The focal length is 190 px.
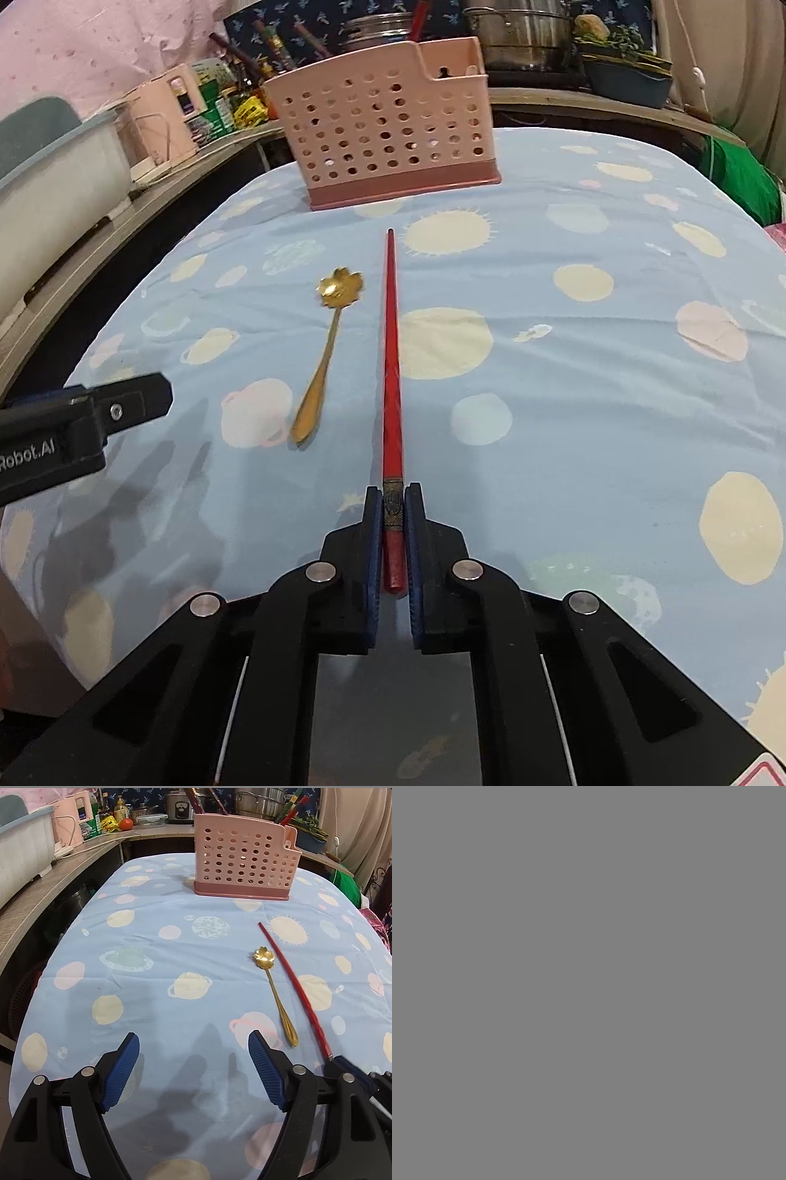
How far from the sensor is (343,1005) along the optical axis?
6.94 inches

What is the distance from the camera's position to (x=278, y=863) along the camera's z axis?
238 mm

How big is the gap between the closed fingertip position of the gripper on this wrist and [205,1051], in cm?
3.5

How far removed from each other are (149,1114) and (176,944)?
0.609ft

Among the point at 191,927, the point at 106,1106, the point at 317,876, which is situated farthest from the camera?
the point at 317,876

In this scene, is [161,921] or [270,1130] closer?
[270,1130]

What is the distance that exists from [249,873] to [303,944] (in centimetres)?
14.5

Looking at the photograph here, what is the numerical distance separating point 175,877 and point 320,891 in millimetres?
366

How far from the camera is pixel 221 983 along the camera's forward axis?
0.633ft

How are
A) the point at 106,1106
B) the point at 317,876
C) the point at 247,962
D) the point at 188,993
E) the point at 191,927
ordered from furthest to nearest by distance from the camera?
the point at 317,876
the point at 191,927
the point at 247,962
the point at 188,993
the point at 106,1106

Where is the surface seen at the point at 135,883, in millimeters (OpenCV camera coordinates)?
(-124, -206, 326)

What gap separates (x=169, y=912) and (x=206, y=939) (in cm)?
8.0

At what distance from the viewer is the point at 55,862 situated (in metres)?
0.33

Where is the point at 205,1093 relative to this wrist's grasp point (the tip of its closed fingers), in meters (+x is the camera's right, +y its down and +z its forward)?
(0.010, 0.055, 0.002)

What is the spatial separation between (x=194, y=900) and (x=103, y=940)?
0.15 metres

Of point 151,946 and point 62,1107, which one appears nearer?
point 62,1107

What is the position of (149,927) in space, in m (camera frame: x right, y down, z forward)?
(-0.064, -0.078, 0.242)

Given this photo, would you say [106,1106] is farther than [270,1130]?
No

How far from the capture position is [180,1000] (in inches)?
7.11

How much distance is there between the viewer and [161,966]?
8.01 inches

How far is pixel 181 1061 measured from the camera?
0.484 feet

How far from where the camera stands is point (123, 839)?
1.424 feet

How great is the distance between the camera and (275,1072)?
2.97 inches

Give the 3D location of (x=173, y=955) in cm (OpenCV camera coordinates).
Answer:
(-2.6, -3.3, 21.3)

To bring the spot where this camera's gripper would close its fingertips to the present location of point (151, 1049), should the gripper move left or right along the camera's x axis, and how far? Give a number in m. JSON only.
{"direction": "left", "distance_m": 0.037}

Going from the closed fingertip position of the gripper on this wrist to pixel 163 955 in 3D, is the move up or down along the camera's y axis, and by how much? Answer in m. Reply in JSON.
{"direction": "up", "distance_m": 0.069}

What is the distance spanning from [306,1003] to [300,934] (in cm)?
12.1
